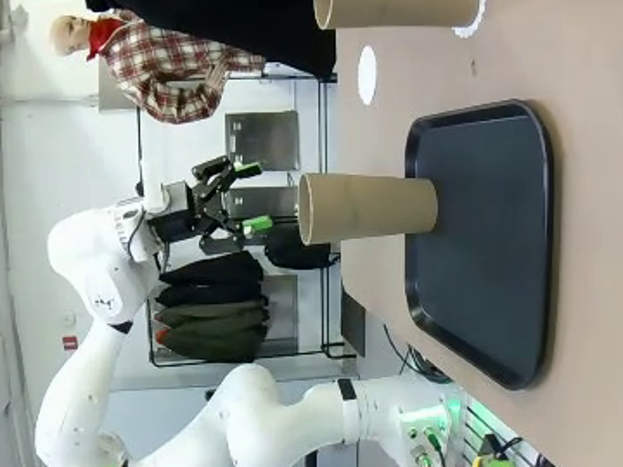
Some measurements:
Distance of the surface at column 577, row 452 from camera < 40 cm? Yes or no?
No
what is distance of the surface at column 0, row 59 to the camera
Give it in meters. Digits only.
4.167
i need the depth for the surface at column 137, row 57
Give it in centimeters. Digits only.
227.3
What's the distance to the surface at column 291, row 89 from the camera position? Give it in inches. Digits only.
170.2
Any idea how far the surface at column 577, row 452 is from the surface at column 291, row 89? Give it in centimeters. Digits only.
403.2
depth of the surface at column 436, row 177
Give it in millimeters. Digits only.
741
